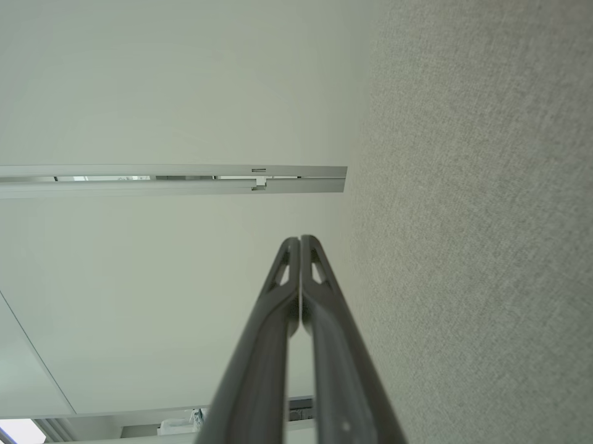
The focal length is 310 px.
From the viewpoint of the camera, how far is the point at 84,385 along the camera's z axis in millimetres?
1102

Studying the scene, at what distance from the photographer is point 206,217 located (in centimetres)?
80.9

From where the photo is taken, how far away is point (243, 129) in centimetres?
70.4

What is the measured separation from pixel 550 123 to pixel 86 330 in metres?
1.214

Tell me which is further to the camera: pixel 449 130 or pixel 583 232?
pixel 449 130

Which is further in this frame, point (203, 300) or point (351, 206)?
point (203, 300)

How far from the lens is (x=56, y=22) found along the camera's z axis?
1.838 feet

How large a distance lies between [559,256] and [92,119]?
81.3 cm

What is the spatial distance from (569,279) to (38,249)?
3.463ft

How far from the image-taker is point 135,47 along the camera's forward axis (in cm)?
59.9

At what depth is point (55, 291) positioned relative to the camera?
869 mm

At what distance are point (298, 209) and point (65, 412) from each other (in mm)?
1259

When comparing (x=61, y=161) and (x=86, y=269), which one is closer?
(x=61, y=161)

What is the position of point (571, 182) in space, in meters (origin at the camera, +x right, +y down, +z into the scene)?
(0.110, -0.016, 0.121)

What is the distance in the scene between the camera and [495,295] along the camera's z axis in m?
0.159

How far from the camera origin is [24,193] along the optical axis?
71.7cm

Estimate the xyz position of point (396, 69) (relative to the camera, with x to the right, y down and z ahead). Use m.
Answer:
(0.087, -0.133, 0.264)

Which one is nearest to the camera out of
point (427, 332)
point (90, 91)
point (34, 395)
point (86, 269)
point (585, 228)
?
point (585, 228)

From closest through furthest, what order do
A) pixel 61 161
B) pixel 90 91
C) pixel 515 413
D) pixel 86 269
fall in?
pixel 515 413 < pixel 90 91 < pixel 61 161 < pixel 86 269

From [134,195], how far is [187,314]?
435mm

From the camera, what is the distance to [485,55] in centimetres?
16.2

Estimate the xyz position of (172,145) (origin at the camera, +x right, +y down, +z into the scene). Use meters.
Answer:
(-0.292, -0.181, 0.705)

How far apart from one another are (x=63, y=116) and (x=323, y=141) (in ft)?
1.934
